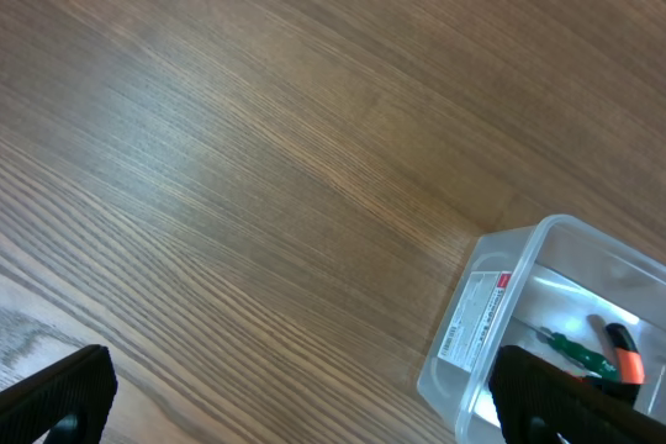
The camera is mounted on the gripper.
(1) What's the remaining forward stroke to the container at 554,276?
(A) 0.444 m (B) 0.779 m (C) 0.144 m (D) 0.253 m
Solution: (D)
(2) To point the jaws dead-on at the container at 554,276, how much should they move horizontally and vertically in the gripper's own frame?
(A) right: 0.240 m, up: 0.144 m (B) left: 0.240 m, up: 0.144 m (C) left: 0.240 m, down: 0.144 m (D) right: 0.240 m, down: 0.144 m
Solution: (D)
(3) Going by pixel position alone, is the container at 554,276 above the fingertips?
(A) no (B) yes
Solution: (B)
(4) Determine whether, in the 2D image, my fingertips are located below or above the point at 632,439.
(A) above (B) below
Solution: (A)
